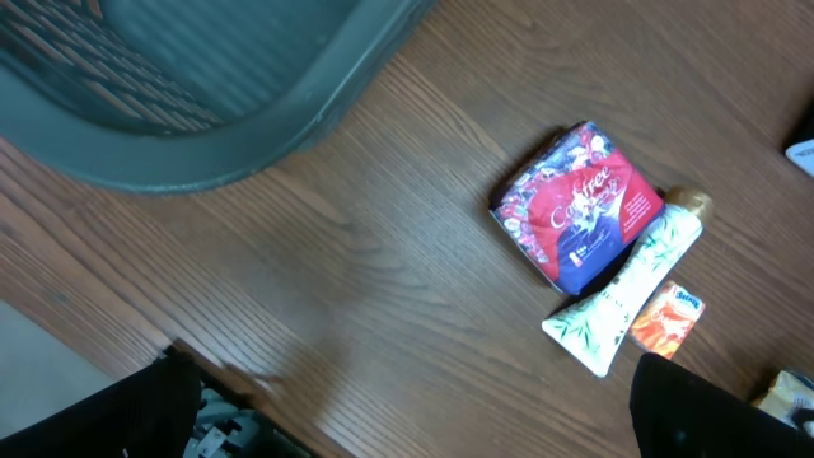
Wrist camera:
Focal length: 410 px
camera to the tube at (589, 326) distance pls
I'd say 15.9 inches.
camera to the red packet at (663, 325) distance pls
I'd say 16.8 inches.
sideways move needed to align with the tube?
7.0 inches right, approximately.
Relative to where the hand is now, is the red packet at (663, 325) left or right?
Hmm, right.
